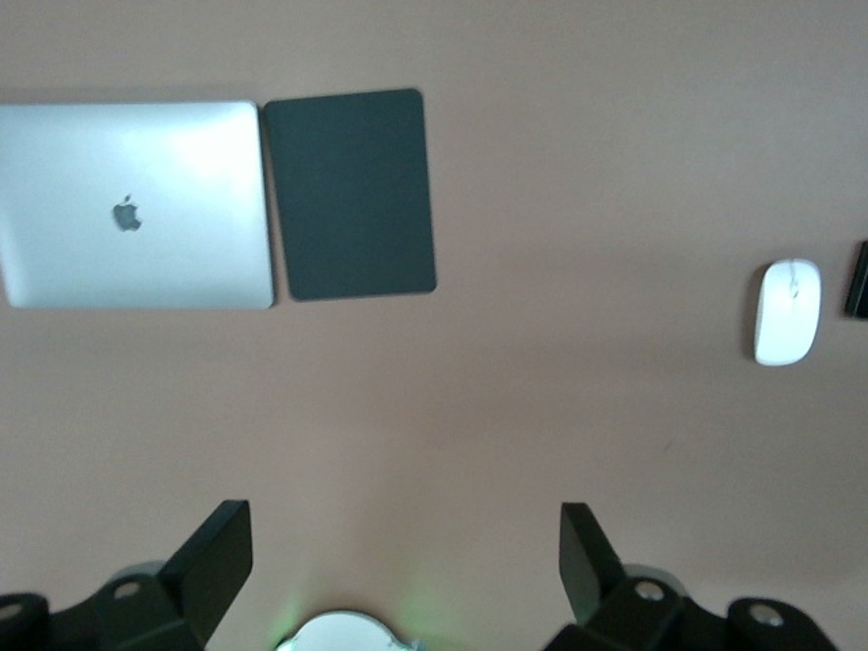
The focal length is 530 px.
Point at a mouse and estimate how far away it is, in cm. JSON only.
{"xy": [787, 312], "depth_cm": 54.3}
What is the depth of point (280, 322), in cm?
58.6
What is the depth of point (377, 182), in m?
0.54
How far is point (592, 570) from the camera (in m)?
0.12
